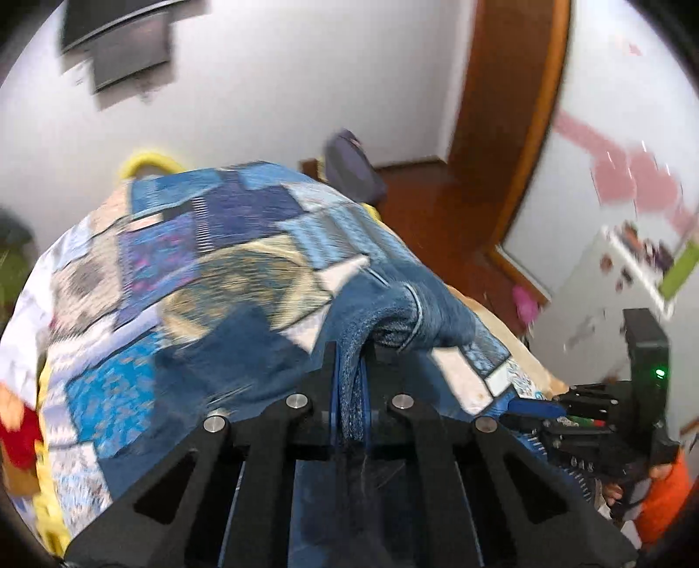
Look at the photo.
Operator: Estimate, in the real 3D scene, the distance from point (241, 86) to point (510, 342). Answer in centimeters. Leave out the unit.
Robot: 148
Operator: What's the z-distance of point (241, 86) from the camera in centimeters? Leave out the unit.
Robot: 100
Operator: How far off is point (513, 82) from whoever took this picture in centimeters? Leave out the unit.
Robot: 113
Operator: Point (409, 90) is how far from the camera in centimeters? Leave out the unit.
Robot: 149
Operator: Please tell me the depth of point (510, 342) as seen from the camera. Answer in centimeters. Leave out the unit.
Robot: 37
